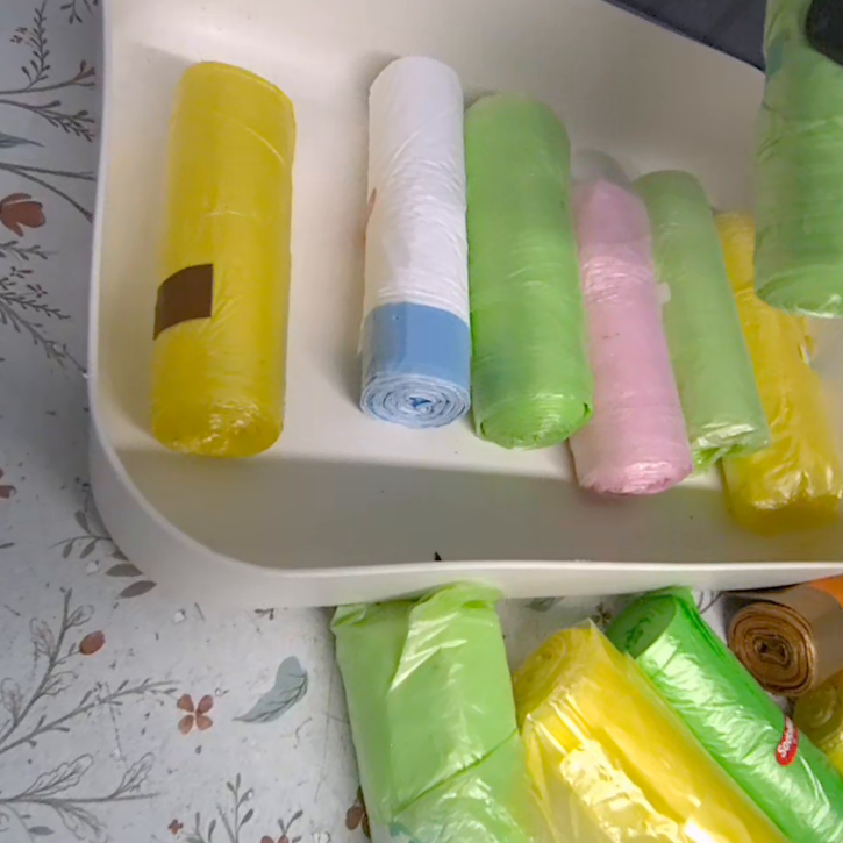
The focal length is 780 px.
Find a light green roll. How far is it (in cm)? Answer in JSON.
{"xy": [528, 306], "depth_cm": 31.3}
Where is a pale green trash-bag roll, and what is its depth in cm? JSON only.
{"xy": [419, 650], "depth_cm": 25.7}
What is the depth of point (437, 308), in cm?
29.5
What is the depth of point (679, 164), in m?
0.45
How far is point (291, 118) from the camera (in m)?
0.30
